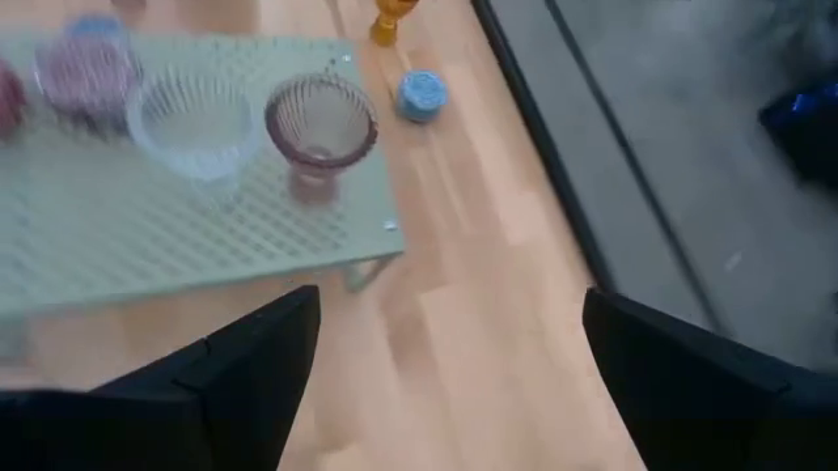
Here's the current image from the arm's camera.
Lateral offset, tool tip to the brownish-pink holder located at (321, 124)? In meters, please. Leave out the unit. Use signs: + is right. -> -0.072
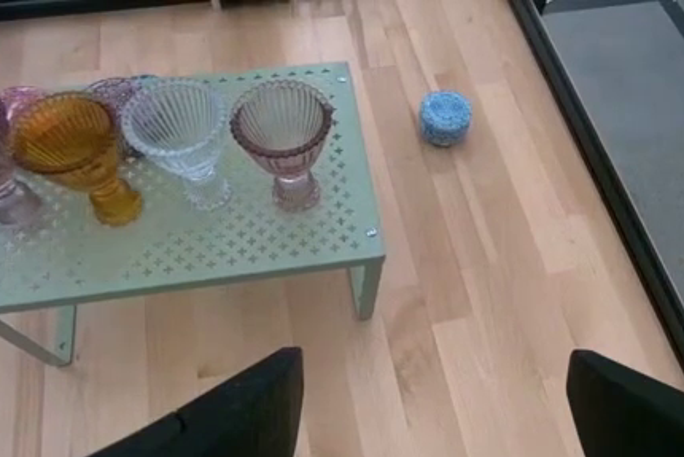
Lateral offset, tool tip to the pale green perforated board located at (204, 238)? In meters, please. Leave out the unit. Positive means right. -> -0.160
